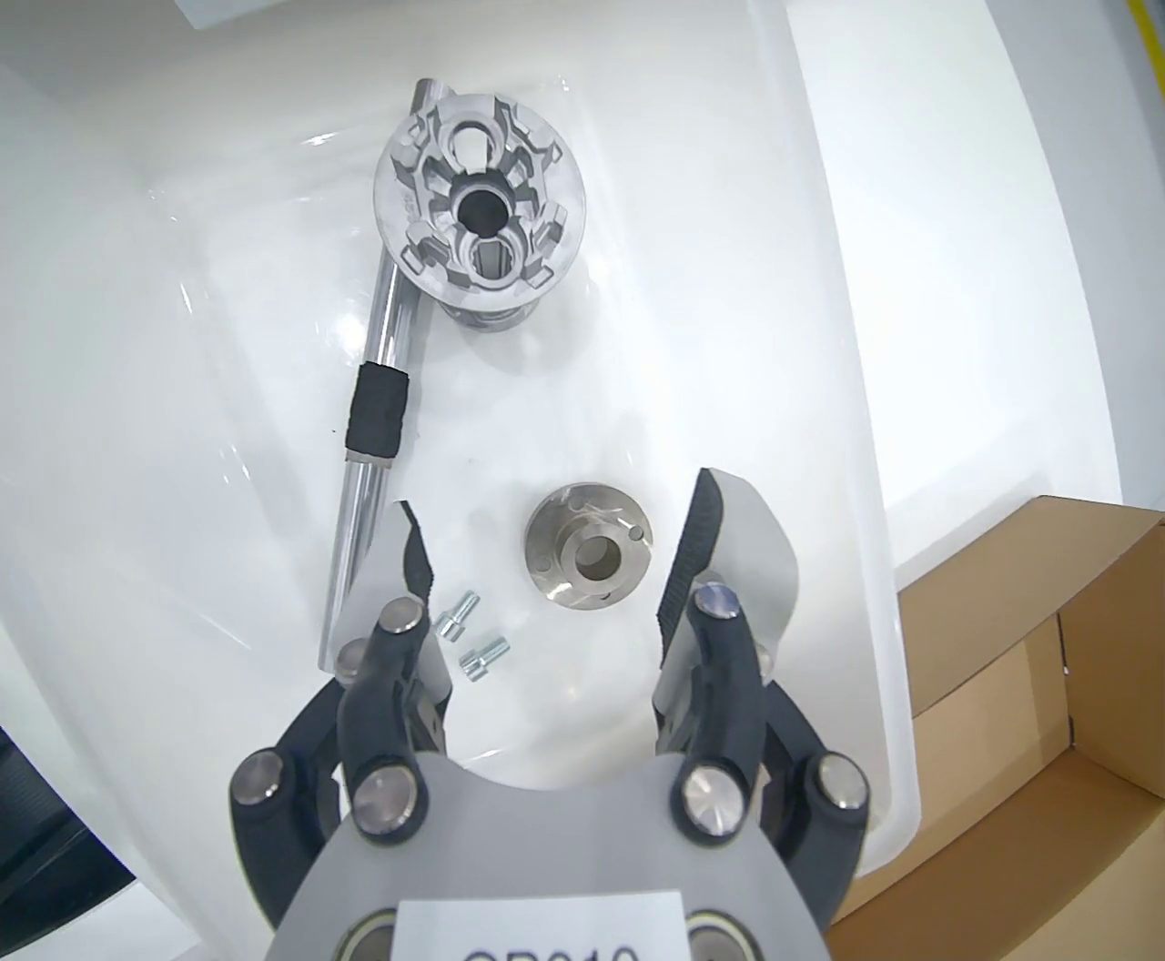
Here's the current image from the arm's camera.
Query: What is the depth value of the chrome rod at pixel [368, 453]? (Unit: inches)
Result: roughly 6.5 in
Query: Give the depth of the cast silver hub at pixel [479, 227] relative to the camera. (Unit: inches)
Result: roughly 4.9 in
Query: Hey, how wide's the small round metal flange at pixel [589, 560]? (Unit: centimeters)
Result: roughly 5.6 cm
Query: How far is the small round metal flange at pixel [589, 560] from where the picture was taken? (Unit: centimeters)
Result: roughly 19.3 cm
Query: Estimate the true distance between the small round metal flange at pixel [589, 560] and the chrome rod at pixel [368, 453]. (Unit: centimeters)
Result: roughly 10.0 cm
